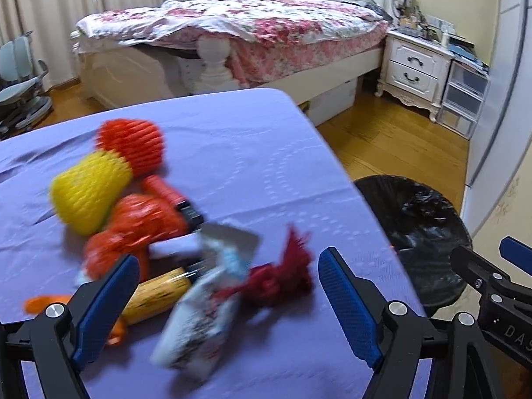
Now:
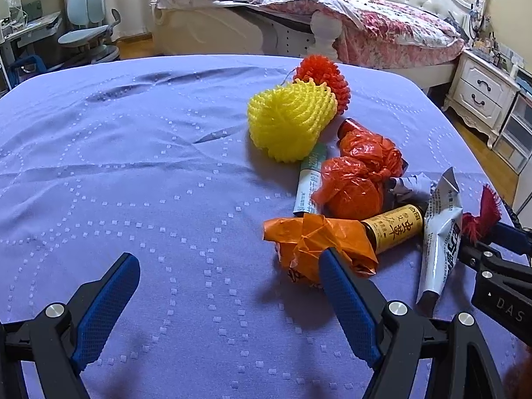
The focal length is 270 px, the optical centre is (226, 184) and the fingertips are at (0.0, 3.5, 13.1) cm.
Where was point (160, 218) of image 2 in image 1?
[5, 293]
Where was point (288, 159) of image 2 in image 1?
[85, 233]
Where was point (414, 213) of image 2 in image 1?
[174, 281]
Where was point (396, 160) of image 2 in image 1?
[156, 224]
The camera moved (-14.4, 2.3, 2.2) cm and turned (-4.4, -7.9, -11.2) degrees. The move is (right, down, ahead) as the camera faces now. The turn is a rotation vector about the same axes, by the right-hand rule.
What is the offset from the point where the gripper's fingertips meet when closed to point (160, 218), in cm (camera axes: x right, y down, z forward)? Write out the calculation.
Same point in image 1: (5, 293)
Lens distortion: too large to triangulate
Depth by eye ≈ 17.7 cm
Right of the camera = (x - centre x) · depth / focal length = (160 - 226) · 17.7 / 270 = -4.3 cm
Down from the camera = (y - centre y) · depth / focal length = (218 - 184) · 17.7 / 270 = 2.2 cm
From the fingertips = (right, down, depth) - fingertips = (-4.3, 2.2, 17.7) - (0.0, 3.5, 13.1) = (-4.3, -1.3, 4.6) cm
If I closed now, would that point be between the fingertips? no
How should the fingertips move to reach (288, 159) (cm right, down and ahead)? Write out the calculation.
Same point in image 1: (85, 233)
Lens distortion: too large to triangulate
Depth by eye ≈ 20.3 cm
Right of the camera = (x - centre x) · depth / focal length = (288 - 226) · 20.3 / 270 = 4.7 cm
Down from the camera = (y - centre y) · depth / focal length = (159 - 184) · 20.3 / 270 = -1.9 cm
From the fingertips = (right, down, depth) - fingertips = (4.7, -1.9, 20.3) - (0.0, 3.5, 13.1) = (4.7, -5.4, 7.2) cm
If I closed now, would that point be between the fingertips? no
